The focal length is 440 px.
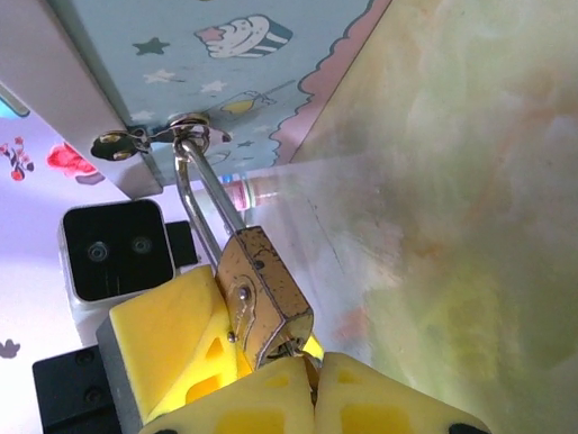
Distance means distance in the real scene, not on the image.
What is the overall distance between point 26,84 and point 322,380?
0.254 feet

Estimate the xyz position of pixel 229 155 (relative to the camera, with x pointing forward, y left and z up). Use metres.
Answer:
(0.173, 0.023, 0.024)

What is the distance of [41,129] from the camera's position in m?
0.728

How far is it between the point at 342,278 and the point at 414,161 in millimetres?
80

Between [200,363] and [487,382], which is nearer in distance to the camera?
[487,382]

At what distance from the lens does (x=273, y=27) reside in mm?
85

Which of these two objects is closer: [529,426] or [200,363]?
[529,426]

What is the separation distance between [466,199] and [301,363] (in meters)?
0.044

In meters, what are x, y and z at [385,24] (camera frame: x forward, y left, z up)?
(0.089, -0.020, 0.040)

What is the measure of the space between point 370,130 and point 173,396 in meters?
0.081

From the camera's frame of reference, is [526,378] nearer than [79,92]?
Yes

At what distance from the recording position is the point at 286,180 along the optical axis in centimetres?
22.8

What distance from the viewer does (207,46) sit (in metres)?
0.087

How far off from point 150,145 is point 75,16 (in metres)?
0.064

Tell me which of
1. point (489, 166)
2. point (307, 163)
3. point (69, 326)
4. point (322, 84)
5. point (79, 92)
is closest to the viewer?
point (489, 166)

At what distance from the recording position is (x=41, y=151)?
0.730 meters

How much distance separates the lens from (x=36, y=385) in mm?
153

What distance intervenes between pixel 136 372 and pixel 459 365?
3.05 inches

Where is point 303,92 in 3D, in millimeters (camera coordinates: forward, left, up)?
(124, -4, 36)

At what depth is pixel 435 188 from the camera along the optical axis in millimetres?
83

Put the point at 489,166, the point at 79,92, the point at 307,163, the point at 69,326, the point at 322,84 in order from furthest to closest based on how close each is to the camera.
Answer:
the point at 69,326
the point at 307,163
the point at 322,84
the point at 79,92
the point at 489,166

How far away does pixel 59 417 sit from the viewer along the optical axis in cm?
14.9

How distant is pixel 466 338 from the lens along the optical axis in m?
0.084
